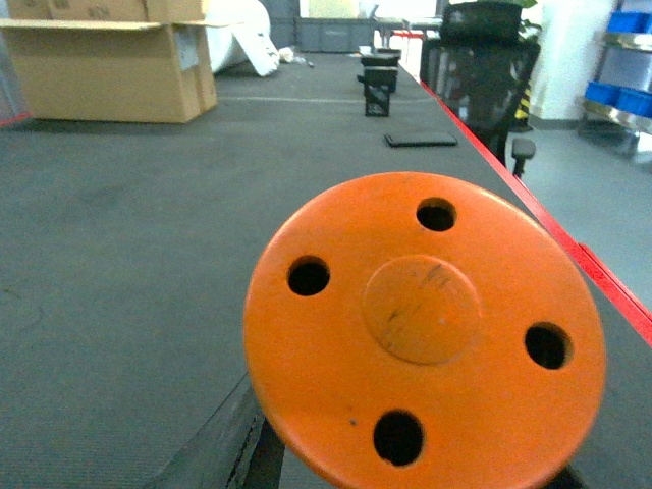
camera depth of the round orange four-holed cap at (423, 326) (millimeters) ... 74
point (378, 149) depth from viewpoint (millimeters) ... 972
further back: point (247, 184) or point (426, 147) ... point (426, 147)
point (166, 20) camera distance (millimeters) ... 1013
